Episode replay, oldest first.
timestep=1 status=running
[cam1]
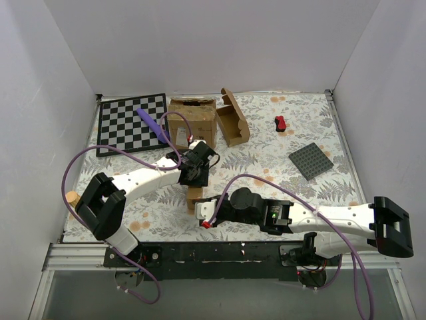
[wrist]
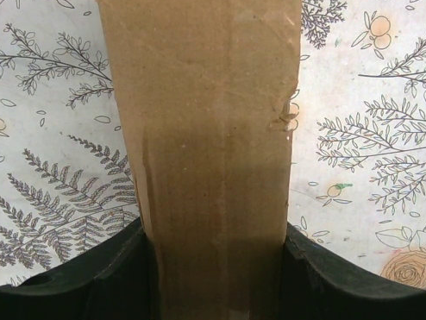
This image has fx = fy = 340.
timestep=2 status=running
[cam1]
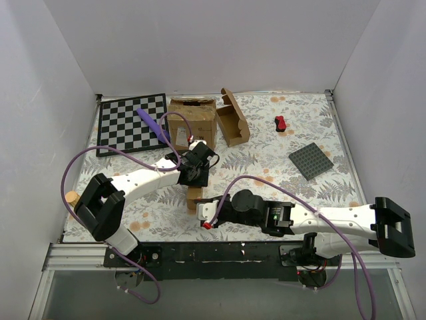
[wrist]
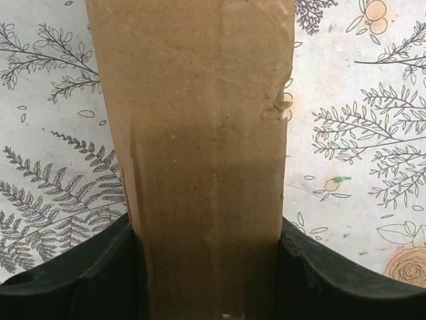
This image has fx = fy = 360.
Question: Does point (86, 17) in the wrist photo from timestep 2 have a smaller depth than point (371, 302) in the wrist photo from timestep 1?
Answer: No

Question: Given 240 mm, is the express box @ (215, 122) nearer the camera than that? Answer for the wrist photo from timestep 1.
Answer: Yes

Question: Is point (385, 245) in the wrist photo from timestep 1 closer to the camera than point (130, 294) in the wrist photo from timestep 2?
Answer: No

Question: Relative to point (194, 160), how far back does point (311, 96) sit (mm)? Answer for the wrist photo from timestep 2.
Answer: Around 90 mm

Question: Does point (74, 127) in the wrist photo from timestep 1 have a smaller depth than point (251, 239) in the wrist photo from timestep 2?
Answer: No

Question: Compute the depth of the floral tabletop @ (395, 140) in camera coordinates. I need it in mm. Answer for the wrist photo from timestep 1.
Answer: Around 195 mm

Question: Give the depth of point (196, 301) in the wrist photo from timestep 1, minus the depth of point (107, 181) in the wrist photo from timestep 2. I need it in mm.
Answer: -88 mm

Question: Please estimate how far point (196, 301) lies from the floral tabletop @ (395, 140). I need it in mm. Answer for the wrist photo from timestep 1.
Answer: Around 151 mm

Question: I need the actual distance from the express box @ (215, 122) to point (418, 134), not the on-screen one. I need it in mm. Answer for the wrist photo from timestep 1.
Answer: Around 154 mm

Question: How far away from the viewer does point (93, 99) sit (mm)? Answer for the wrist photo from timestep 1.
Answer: Around 186 mm

